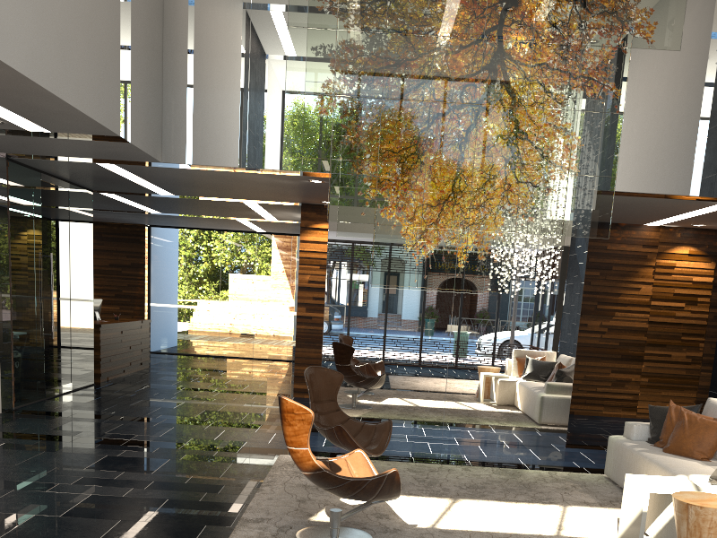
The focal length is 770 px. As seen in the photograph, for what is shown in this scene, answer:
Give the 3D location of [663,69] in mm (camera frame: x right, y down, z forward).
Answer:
(3156, -1996, 8633)

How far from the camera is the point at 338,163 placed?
7.74 m

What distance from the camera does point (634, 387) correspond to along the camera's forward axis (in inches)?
449

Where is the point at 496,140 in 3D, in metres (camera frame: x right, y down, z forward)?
(1.30, -1.17, 7.72)

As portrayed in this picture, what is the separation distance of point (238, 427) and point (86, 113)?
369 centimetres

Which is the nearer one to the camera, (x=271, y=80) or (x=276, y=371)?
(x=271, y=80)

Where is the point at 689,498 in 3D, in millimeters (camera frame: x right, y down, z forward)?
(1893, 1280, 4218)

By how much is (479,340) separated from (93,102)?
14.6 feet

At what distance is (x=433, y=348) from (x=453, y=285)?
3.74 feet

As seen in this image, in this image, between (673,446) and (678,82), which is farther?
(678,82)

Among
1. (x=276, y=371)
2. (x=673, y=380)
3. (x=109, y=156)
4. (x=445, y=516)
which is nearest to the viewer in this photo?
(x=445, y=516)

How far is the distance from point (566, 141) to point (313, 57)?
248 centimetres

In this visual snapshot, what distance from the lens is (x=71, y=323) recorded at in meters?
10.8

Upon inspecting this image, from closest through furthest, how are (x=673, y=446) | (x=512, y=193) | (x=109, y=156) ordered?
(x=673, y=446) < (x=512, y=193) < (x=109, y=156)

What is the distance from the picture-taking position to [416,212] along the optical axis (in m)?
7.71

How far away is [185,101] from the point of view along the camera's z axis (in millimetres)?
8728

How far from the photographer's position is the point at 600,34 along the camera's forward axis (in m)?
7.73

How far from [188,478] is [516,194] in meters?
4.06

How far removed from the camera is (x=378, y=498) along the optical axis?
15.1ft

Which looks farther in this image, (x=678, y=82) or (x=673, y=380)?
(x=673, y=380)

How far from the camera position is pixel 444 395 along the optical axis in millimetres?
8553

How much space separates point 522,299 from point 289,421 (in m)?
4.65

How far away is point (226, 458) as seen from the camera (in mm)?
6926
